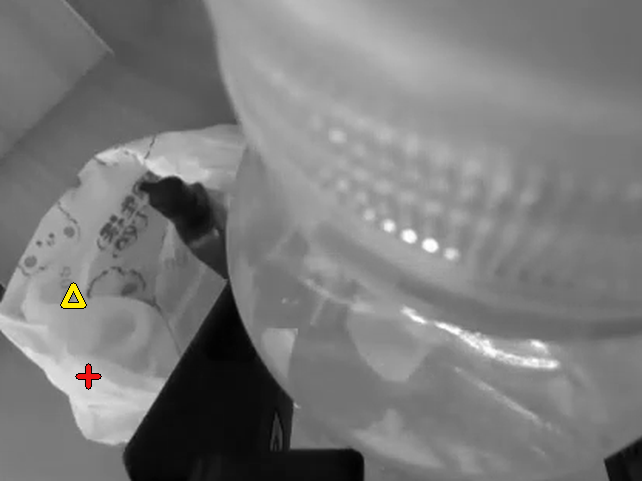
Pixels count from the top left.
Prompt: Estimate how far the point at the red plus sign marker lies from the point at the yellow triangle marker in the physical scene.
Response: 157 millimeters.

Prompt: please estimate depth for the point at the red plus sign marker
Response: 426 millimeters.

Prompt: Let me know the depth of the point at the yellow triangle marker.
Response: 556 millimeters.

